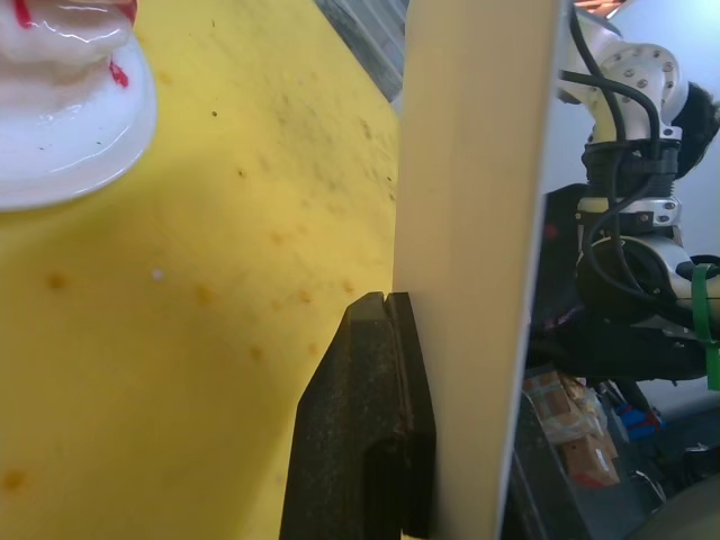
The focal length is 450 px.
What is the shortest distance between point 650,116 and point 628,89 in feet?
0.074

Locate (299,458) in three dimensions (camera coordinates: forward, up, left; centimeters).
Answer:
(5.8, -2.5, 0.8)

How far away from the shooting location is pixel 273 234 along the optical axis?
0.176 metres

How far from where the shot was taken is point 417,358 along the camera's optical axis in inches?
2.57

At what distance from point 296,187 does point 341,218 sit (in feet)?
0.102

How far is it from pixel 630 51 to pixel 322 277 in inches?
10.35

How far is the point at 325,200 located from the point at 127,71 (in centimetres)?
10.8

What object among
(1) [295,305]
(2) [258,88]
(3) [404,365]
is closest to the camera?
(3) [404,365]

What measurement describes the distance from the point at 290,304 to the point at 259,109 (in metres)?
0.110

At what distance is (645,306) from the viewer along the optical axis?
28.2 cm

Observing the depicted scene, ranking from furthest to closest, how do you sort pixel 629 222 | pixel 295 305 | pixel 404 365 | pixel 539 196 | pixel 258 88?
pixel 629 222
pixel 258 88
pixel 295 305
pixel 404 365
pixel 539 196

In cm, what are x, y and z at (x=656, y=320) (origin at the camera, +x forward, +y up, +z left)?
(28.2, -3.2, -19.0)

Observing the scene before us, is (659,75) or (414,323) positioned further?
(659,75)

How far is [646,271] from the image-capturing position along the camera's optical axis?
285 mm

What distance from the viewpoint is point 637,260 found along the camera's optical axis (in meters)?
0.291

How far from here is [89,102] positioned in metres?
0.119

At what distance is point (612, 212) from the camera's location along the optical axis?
295mm

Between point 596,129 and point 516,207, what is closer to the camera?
point 516,207

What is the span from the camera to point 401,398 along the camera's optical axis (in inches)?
2.38

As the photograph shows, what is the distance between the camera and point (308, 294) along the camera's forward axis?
6.86 inches

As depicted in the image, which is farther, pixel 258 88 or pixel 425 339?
pixel 258 88

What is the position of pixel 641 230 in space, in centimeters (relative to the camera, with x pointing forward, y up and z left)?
(29.8, 2.8, -19.1)

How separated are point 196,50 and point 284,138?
55 mm
